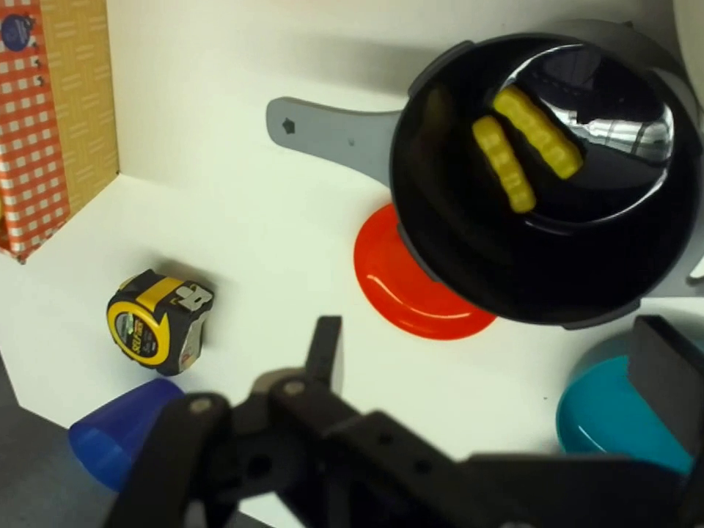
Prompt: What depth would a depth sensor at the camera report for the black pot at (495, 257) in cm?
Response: around 25.5 centimetres

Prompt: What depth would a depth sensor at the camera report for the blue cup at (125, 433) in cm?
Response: around 45.4 centimetres

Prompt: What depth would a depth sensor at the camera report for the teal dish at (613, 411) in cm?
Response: around 31.1 centimetres

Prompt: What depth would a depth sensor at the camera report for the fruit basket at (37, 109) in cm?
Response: around 32.2 centimetres

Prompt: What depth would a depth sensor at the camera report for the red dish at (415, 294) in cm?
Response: around 32.9 centimetres

